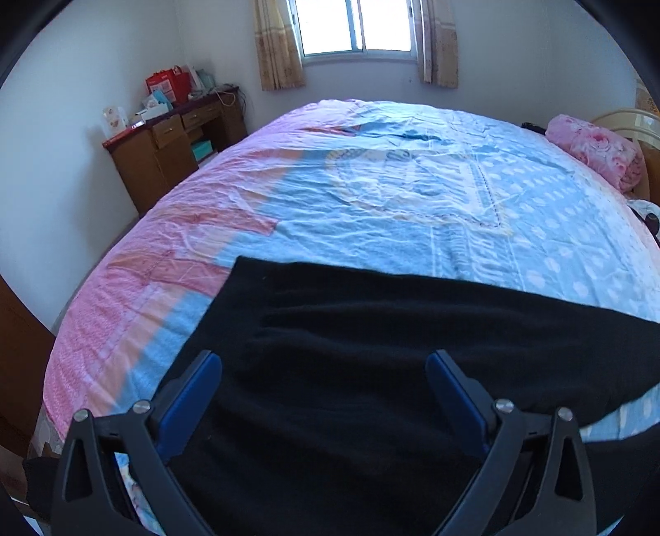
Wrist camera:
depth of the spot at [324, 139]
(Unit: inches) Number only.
23.1

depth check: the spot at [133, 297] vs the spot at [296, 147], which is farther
spot at [296, 147]

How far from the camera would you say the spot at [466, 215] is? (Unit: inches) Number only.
13.3

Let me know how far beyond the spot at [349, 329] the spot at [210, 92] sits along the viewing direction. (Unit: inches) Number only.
54.2

